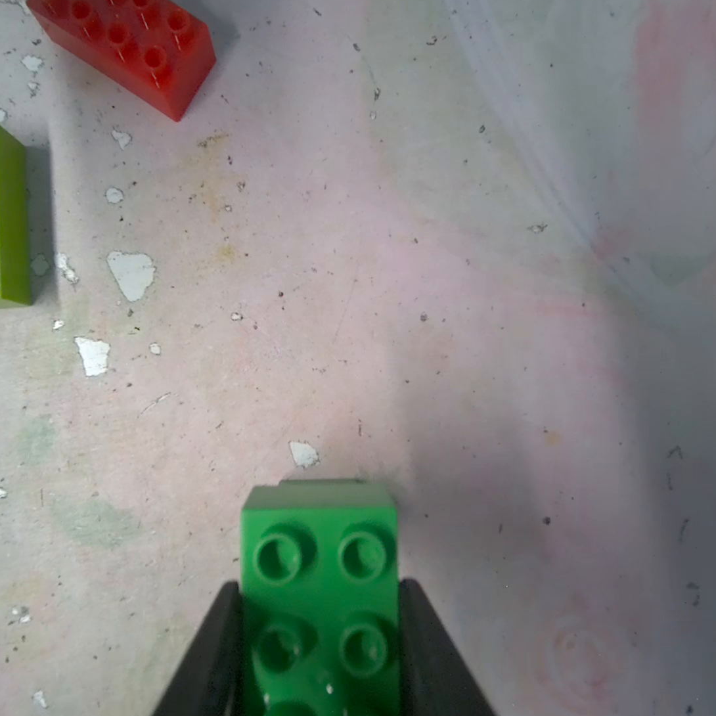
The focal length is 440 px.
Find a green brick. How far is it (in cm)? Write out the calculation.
Location: (318, 530)
Edges: (243, 603), (397, 603)
Apparent size = 397 - 243 = 154 px
True size ≈ 2.9 cm
Depth = focal length * true size / apparent size = 440 * 2.9 / 154 = 8.3 cm
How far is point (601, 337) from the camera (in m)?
0.20
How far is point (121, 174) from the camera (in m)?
0.19
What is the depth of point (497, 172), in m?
0.20
